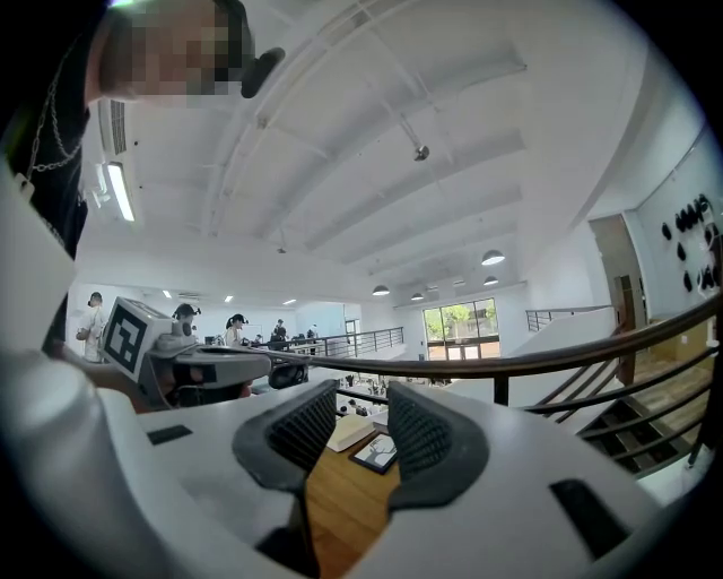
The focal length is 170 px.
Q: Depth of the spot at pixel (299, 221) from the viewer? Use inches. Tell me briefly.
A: The camera sees the spot at pixel (299, 221) at a depth of 140.7 in.
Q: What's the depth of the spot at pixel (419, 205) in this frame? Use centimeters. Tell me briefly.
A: The depth of the spot at pixel (419, 205) is 339.1 cm.
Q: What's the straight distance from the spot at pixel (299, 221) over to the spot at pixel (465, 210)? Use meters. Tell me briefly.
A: From the spot at pixel (299, 221) to the spot at pixel (465, 210) it is 3.865 m.
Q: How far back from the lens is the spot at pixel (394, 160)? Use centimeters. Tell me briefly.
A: Along the camera's viewing axis, the spot at pixel (394, 160) is 228.9 cm out.
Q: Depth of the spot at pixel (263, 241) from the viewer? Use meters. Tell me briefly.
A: The z-distance from the camera to the spot at pixel (263, 241) is 3.895 m.
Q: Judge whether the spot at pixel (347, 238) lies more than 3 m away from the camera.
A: Yep.
